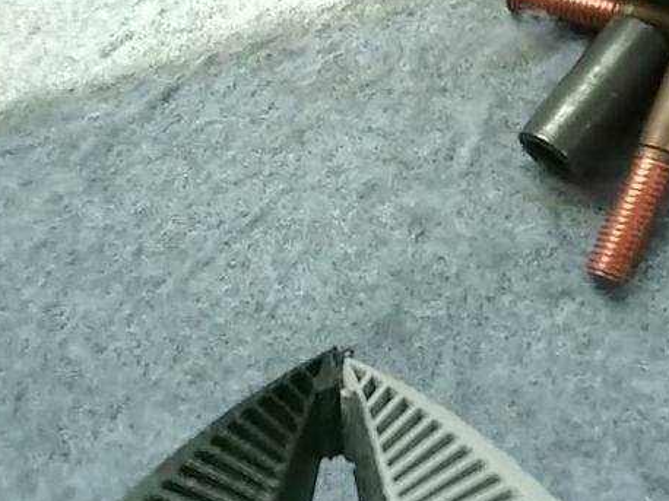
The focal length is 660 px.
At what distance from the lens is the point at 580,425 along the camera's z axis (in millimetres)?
138

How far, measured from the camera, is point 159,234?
0.184 meters

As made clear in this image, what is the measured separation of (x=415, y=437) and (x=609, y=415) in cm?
5.9

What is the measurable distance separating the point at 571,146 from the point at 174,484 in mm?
102

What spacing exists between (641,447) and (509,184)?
65 mm

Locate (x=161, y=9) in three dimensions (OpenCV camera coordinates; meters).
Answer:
(-0.051, -0.072, 0.203)

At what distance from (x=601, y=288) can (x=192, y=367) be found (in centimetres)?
10.2

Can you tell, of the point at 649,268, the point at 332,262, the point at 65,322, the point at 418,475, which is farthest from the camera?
the point at 65,322

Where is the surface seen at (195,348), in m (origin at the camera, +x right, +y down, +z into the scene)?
(-0.036, 0.025, 0.173)

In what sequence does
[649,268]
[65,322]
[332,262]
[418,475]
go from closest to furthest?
1. [418,475]
2. [649,268]
3. [332,262]
4. [65,322]

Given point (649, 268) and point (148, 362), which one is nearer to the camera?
point (649, 268)

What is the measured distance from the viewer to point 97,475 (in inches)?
6.80

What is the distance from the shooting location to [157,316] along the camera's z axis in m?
0.179

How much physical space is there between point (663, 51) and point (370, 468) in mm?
108

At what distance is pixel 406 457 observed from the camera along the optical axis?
97 mm

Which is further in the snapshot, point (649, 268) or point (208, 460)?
point (649, 268)

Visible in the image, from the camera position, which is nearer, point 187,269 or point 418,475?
point 418,475

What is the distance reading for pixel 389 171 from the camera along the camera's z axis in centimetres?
16.7

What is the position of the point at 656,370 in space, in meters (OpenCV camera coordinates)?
(0.068, 0.025, 0.136)

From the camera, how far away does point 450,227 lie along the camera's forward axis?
15.8cm

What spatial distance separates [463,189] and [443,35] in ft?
0.139

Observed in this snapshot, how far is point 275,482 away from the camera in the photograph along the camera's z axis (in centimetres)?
9.3

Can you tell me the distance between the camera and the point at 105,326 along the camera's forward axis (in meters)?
0.183
